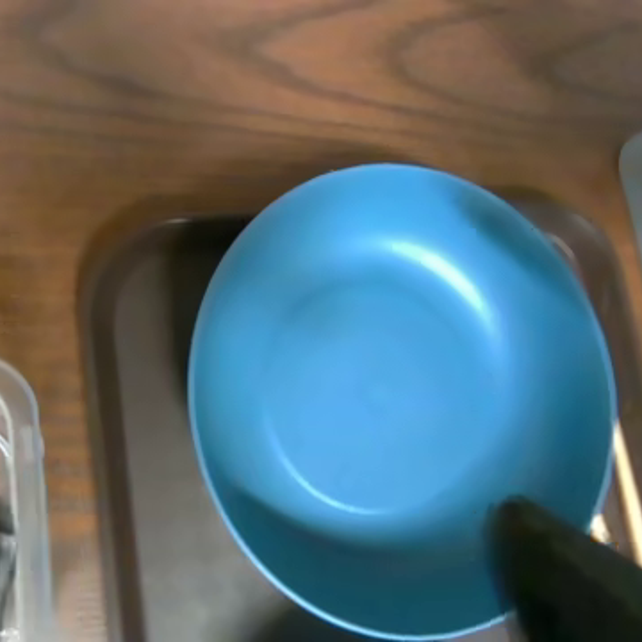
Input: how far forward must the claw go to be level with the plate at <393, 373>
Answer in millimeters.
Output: 184
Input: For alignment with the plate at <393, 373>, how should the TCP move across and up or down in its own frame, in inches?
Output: 2.8 right / 3.2 down
